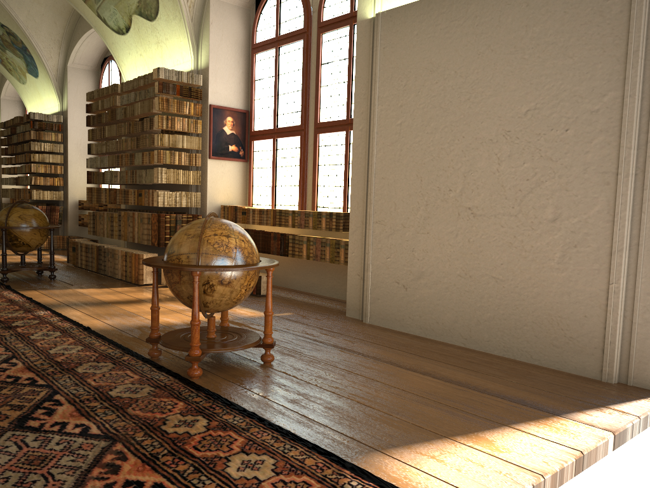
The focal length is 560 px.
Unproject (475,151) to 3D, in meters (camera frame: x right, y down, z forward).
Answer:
(1.65, -1.13, 6.15)

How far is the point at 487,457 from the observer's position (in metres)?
3.53

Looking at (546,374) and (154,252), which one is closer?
(546,374)

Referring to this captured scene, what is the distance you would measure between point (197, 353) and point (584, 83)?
4.31m

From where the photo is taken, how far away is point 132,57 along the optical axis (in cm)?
1225

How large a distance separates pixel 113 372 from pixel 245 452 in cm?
203

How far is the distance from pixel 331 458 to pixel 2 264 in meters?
8.62

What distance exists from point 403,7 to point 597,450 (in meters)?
5.35

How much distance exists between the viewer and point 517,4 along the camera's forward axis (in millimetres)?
5730

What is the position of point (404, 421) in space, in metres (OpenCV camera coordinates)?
(0.57, 1.20, 4.08)

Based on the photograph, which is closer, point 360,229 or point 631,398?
point 631,398

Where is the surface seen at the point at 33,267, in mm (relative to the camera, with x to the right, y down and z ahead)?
(-5294, 216, 10216)

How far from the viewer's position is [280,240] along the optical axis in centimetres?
937

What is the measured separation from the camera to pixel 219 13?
10418mm

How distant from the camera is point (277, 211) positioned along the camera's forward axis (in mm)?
9414

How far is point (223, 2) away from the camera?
10.5 metres

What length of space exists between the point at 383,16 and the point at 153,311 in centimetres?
457

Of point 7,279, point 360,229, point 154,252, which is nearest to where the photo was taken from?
point 360,229

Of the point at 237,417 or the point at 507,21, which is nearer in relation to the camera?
the point at 237,417

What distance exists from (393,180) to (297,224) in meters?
2.42

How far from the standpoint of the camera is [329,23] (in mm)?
9155

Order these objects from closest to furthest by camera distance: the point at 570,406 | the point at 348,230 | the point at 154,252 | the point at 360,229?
1. the point at 570,406
2. the point at 360,229
3. the point at 348,230
4. the point at 154,252

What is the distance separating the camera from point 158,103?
982cm
